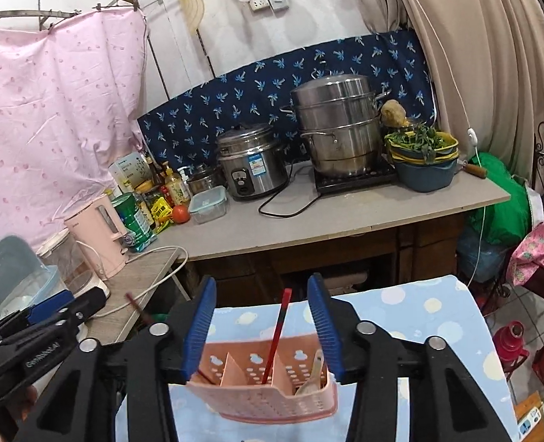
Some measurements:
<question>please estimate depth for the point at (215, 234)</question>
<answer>Roughly 0.790 m from the viewpoint.</answer>
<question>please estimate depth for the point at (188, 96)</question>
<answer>Roughly 1.020 m from the viewpoint.</answer>
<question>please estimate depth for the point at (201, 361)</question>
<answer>Roughly 0.297 m from the viewpoint.</answer>
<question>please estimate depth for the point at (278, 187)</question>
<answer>Roughly 0.945 m from the viewpoint.</answer>
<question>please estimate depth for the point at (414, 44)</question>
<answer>Roughly 0.732 m from the viewpoint.</answer>
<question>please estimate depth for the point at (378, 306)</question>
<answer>Roughly 0.412 m from the viewpoint.</answer>
